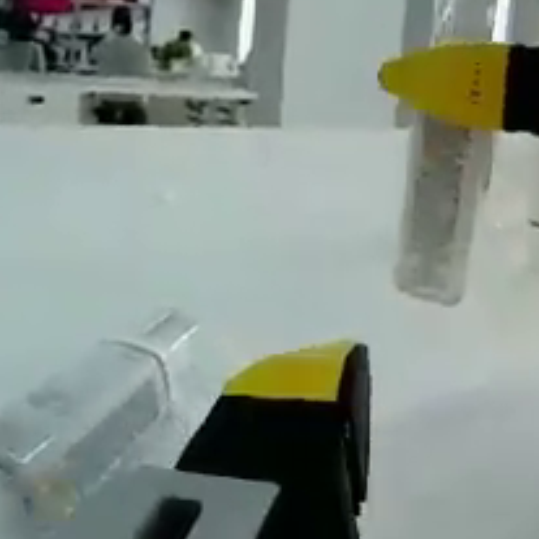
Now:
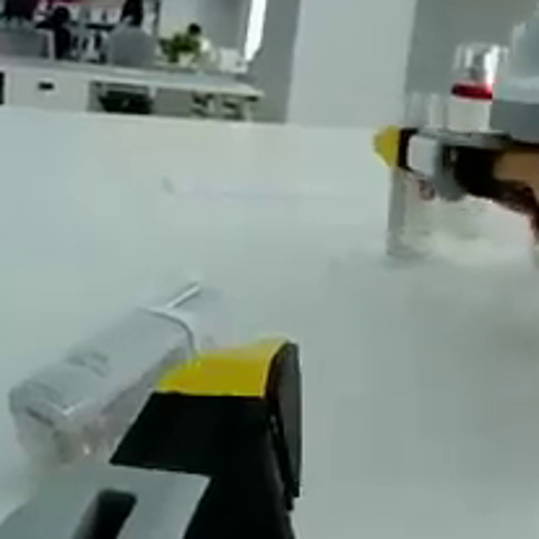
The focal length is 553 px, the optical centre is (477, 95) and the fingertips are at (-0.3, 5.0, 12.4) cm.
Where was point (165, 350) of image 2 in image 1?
[133, 385]
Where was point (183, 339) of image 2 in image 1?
[153, 371]
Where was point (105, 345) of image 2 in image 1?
[67, 382]
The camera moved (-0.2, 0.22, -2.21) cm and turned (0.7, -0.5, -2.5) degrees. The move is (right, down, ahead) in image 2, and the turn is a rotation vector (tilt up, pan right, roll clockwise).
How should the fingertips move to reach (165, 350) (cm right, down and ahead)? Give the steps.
Same point in image 1: (133, 385)
Lens distortion: too large to triangulate
Depth ~ 16.0 cm
Right of the camera ~ -11.2 cm
Down from the camera ~ 9.1 cm
From the fingertips = (right, down, depth) - fingertips = (-11.2, 9.1, 16.0) - (-0.3, 5.0, 12.4) = (-10.9, 4.1, 3.6) cm
Between the fingers? no
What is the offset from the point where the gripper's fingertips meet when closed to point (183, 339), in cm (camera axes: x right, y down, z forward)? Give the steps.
Same point in image 1: (153, 371)
Lens distortion: too large to triangulate
Depth ~ 17.3 cm
Right of the camera ~ -11.1 cm
Down from the camera ~ 9.2 cm
From the fingertips = (right, down, depth) - fingertips = (-11.1, 9.2, 17.3) - (-0.3, 5.0, 12.4) = (-10.8, 4.2, 4.9) cm
Between the fingers? no
